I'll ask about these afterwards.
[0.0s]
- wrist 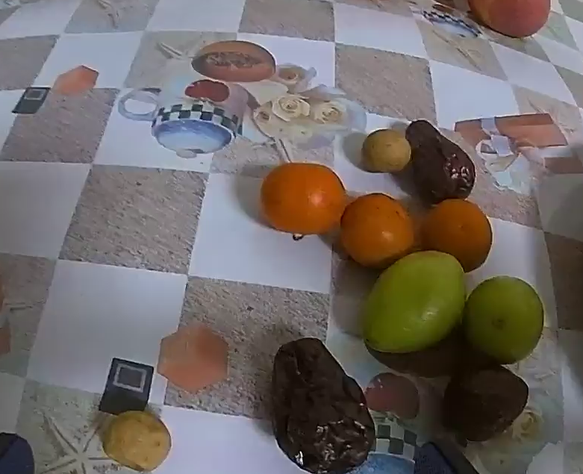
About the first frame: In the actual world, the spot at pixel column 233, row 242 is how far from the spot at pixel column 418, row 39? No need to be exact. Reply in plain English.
Best guess: 0.22m.

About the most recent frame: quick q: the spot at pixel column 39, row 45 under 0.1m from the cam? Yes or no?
No.

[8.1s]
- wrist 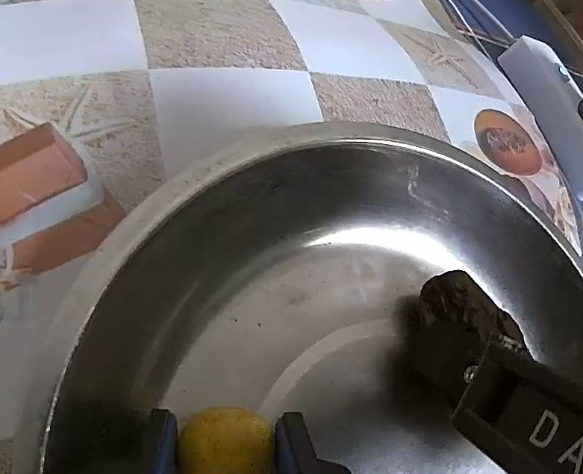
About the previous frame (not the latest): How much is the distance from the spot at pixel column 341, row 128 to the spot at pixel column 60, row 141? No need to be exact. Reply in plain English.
~0.16m

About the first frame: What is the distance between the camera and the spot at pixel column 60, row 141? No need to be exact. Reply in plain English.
0.24m.

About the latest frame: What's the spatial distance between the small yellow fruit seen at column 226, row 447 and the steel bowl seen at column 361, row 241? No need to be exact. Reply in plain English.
Close to 0.09m.

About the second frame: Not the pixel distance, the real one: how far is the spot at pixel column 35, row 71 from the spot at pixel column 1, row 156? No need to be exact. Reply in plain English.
Just about 0.04m.

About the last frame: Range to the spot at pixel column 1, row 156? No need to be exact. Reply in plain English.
Roughly 0.13m.

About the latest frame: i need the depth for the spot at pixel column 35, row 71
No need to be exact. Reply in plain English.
0.14m, roughly.

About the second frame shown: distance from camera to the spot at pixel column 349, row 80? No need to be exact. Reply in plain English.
0.19m, roughly.

